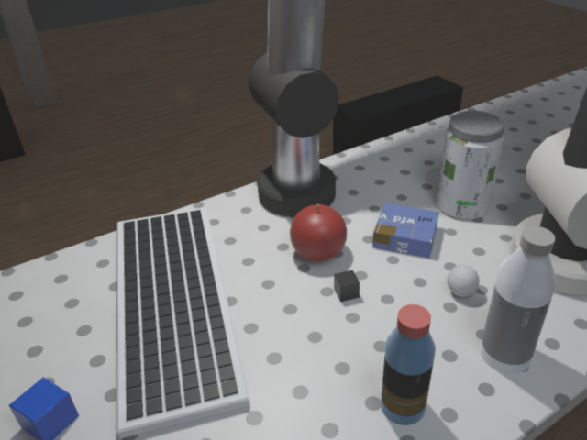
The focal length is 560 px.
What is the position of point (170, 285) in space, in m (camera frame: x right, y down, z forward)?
(-0.156, 0.083, 0.716)

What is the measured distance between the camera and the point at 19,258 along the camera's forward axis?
226.6 centimetres

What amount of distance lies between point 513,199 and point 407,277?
262 millimetres

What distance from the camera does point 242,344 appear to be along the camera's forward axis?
651 mm

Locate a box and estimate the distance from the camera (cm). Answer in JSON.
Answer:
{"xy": [405, 230], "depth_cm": 76.4}

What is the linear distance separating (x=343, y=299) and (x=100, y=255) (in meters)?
0.348

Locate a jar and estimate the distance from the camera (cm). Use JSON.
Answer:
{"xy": [470, 164], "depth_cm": 76.4}

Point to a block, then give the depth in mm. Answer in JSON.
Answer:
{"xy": [347, 285], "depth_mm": 685}

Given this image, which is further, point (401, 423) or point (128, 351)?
point (128, 351)

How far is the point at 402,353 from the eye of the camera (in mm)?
500

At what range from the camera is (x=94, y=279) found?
29.67 inches

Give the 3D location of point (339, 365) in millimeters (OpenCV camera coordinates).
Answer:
(52, 162, 619)

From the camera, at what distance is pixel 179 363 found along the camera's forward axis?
0.615 metres

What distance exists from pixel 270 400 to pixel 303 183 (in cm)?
35.3

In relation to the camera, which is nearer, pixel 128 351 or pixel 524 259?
pixel 524 259

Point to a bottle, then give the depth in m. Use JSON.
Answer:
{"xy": [408, 367], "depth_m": 0.502}

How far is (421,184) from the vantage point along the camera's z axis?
908 mm

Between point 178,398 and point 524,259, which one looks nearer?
point 524,259

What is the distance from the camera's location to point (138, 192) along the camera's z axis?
8.600 feet

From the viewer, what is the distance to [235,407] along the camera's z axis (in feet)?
1.890

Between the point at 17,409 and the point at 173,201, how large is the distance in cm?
204.3
